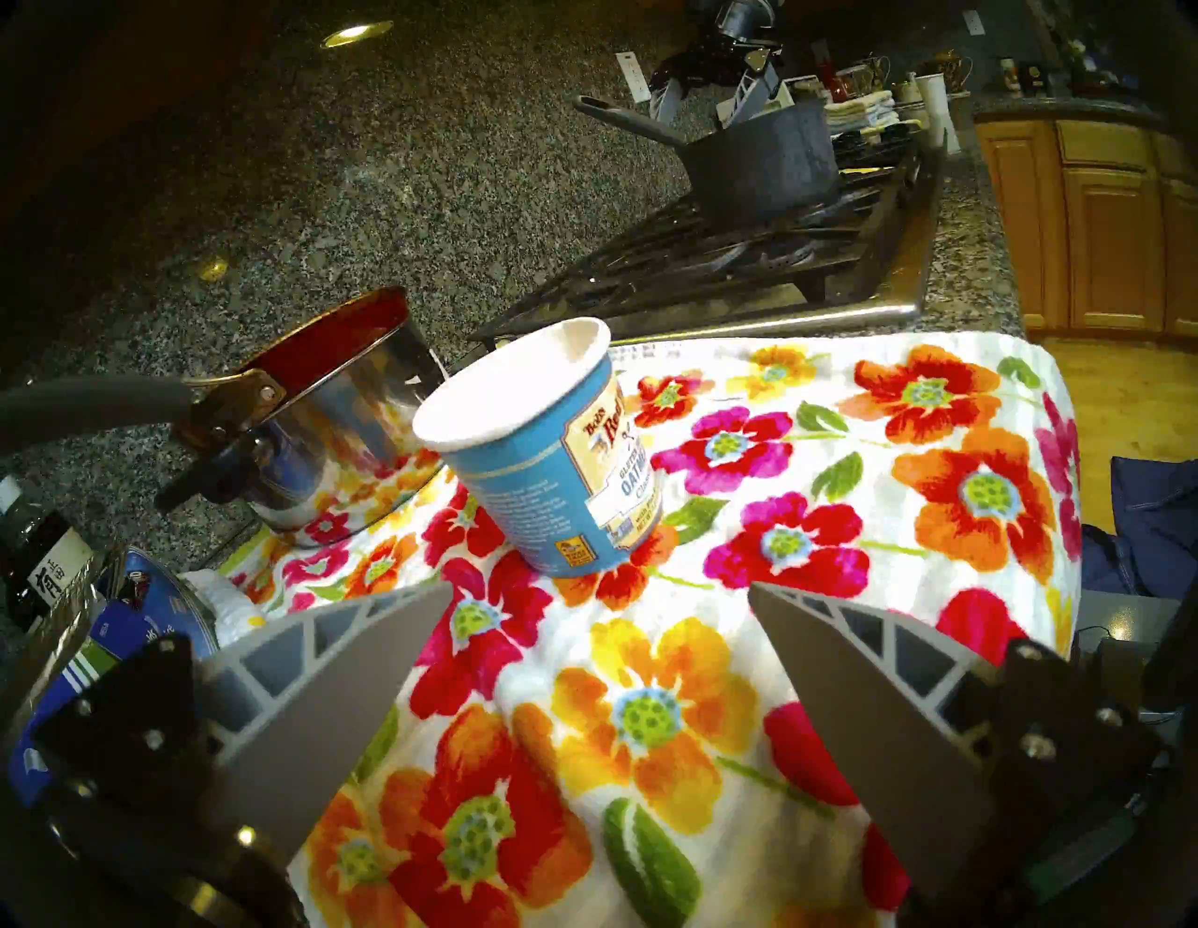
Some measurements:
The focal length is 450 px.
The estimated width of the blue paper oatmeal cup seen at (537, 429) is 0.069 m.
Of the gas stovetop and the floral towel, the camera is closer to the floral towel.
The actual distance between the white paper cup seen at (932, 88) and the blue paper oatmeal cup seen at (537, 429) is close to 1.539 m.
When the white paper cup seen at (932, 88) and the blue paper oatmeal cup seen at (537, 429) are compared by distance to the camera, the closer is the blue paper oatmeal cup.
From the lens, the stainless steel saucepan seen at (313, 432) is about 0.270 m away.
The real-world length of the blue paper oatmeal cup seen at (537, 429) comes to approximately 0.111 m.
